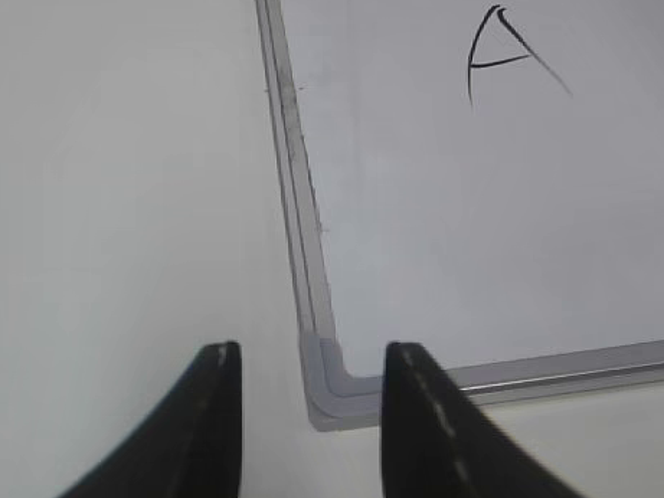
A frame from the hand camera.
Seen from the camera, of the spot at pixel (x=476, y=7) and the spot at pixel (x=12, y=400) the further one is the spot at pixel (x=476, y=7).
In this image, the depth of the spot at pixel (x=333, y=420) is roughly 355 millimeters.
The nearer to the camera, of the spot at pixel (x=373, y=236) and the spot at pixel (x=59, y=72), is the spot at pixel (x=373, y=236).
